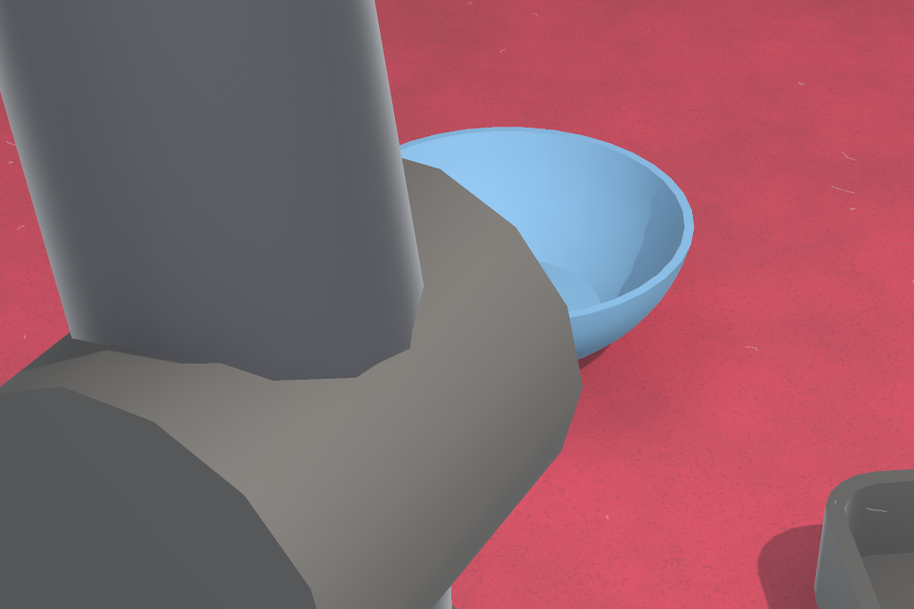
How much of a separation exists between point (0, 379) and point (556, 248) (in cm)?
19.0

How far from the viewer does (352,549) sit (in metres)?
0.308

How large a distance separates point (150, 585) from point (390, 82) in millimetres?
443

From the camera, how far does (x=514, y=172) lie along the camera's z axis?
0.627 m

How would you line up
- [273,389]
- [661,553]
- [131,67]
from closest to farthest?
1. [131,67]
2. [273,389]
3. [661,553]

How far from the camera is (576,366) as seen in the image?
37.0 cm

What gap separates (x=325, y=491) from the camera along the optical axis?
0.306 m

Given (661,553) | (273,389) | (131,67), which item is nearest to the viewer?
(131,67)

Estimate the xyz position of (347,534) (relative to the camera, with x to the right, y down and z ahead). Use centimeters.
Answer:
(-1.8, 3.9, 30.7)

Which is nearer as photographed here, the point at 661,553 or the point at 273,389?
the point at 273,389

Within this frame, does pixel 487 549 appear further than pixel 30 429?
Yes

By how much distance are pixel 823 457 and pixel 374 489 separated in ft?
0.845

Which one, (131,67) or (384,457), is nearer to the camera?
(131,67)

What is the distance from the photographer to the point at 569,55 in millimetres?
758

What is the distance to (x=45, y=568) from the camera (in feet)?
1.102

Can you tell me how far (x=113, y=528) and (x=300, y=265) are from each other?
0.192 ft

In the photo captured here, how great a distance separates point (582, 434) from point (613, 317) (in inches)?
1.50

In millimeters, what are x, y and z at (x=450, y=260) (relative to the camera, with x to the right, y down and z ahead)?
(-1, -9, 348)

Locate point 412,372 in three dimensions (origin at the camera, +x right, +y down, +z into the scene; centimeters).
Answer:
(-0.8, 1.2, 32.9)

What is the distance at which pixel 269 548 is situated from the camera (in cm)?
29.8

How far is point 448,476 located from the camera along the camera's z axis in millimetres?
332

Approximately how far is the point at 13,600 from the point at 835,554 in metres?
0.218

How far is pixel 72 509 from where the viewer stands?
322 mm
